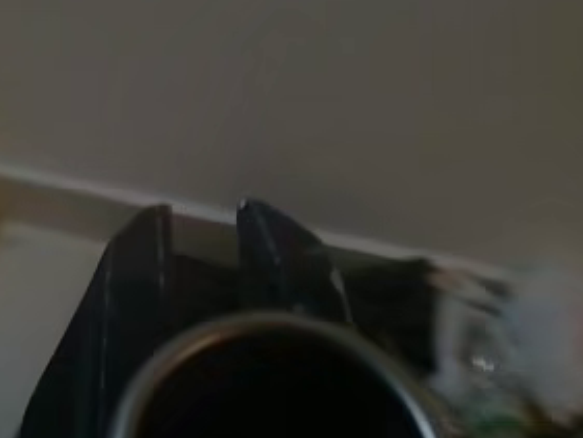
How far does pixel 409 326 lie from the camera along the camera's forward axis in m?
0.869

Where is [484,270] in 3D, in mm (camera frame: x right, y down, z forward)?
(192, 52, 890)

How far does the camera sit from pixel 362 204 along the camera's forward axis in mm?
873

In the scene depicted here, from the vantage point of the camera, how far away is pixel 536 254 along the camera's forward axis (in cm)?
86.8

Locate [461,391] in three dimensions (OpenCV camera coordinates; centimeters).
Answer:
(15.9, 16.3, 84.1)

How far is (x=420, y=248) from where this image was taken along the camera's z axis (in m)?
0.898

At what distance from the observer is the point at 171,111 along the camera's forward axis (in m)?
0.834

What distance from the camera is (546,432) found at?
820 mm

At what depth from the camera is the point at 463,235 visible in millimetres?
872

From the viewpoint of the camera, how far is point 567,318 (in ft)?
2.709

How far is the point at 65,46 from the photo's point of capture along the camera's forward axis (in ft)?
2.634
